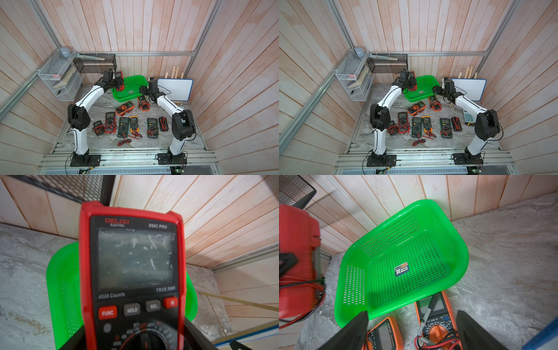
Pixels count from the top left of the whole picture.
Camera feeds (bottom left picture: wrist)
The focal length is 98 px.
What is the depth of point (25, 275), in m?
0.232
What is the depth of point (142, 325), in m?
0.063
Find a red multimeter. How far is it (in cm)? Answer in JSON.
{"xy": [133, 266], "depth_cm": 6.4}
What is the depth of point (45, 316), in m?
0.223
